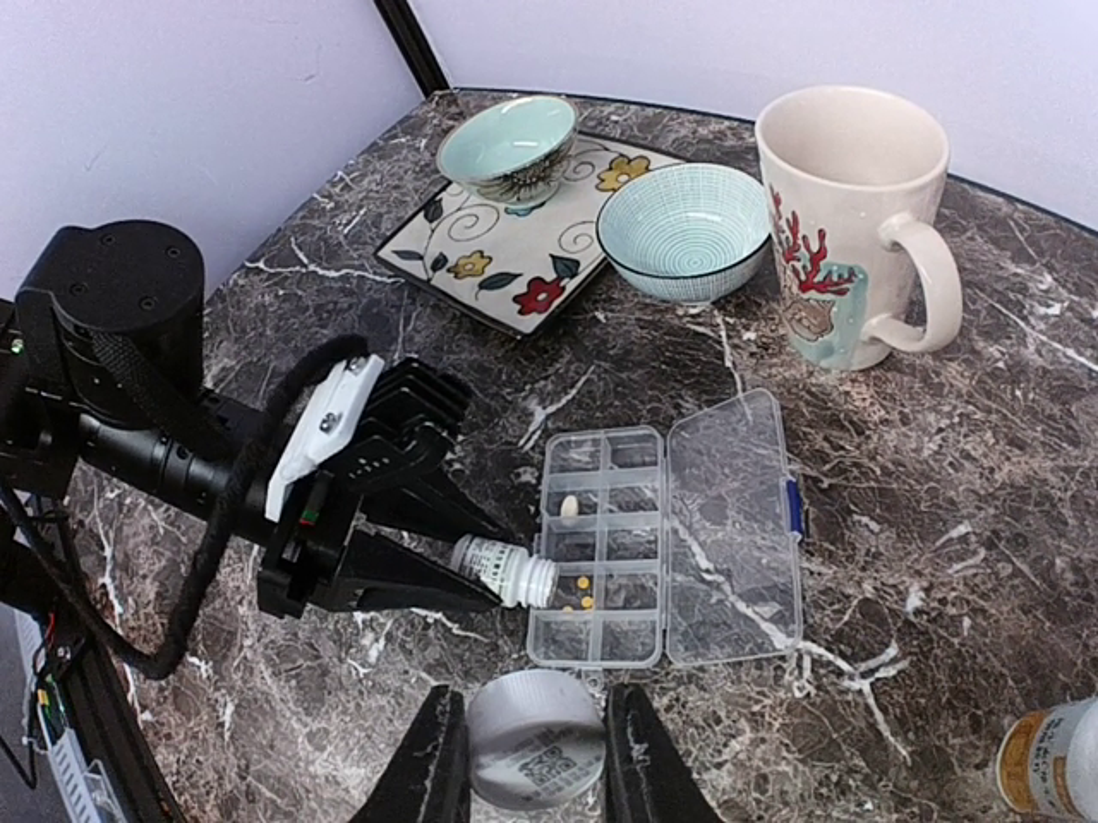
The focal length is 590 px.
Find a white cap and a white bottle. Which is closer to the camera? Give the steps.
White cap: at (536, 724), depth ≈ 8.3 cm
White bottle: at (524, 578), depth ≈ 25.7 cm
Compare the depths: 8.3 < 25.7
Closer to the camera: white cap
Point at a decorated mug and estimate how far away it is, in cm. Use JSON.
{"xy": [855, 158], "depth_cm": 25.8}
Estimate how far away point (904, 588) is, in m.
0.236
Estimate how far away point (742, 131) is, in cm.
45.6
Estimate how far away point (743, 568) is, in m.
0.272
